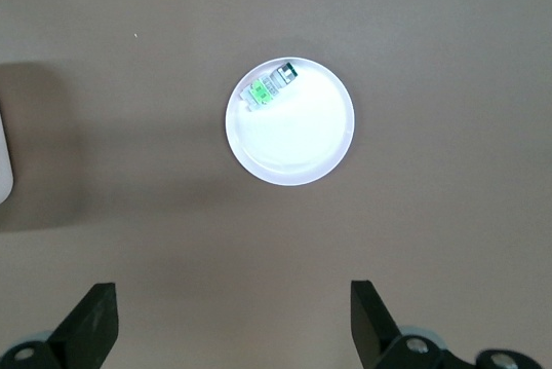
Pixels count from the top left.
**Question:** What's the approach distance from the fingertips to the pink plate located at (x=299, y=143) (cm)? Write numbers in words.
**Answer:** forty-three centimetres

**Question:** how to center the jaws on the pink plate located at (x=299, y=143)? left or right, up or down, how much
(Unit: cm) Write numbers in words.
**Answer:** seven centimetres right, one centimetre up

